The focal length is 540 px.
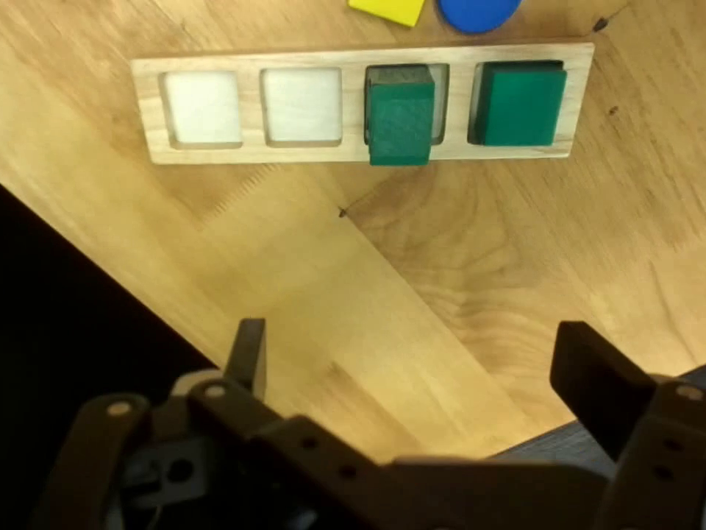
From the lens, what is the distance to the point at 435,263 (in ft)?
1.077

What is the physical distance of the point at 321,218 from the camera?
0.312m

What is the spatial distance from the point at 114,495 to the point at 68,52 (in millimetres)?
253

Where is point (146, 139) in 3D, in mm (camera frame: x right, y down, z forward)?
(-113, -69, 287)

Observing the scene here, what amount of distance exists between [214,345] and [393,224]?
5.98 inches

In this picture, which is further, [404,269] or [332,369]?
[332,369]

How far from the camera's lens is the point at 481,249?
32.3 cm

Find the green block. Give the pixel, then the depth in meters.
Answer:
(401, 121), 0.233 meters

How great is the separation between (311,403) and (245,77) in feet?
0.775

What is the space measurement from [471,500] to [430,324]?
0.874 feet

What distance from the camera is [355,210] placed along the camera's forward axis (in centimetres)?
30.9

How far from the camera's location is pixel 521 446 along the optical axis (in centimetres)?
41.9

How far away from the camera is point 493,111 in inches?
9.75

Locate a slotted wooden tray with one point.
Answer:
(252, 111)

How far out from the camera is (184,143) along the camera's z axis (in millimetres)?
283

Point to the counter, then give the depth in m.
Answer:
(309, 271), 0.333 m

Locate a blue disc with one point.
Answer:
(479, 8)

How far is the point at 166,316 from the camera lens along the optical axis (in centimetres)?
35.3

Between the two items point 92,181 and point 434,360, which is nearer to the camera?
point 92,181

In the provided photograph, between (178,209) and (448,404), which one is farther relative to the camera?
(448,404)

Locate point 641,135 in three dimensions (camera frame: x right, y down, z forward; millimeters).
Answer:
(145, -65, 285)
